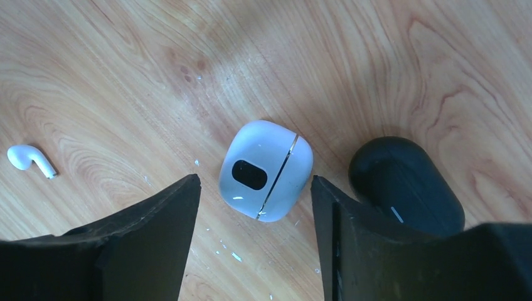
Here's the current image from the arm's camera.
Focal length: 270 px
- Given the gripper's current pointing direction, how far ahead of the fingertips is the earbud near <22, 153> (mm)? Return JSON.
- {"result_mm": 32}
- Please estimate the fingertips' distance from the white charging case near <266, 166>. Answer in mm. Return JSON.
- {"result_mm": 18}
- How much do the fingers need to go left or right to get in line with the earbud near <22, 153> (mm)? Return JSON. Count left as positive.
- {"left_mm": 159}
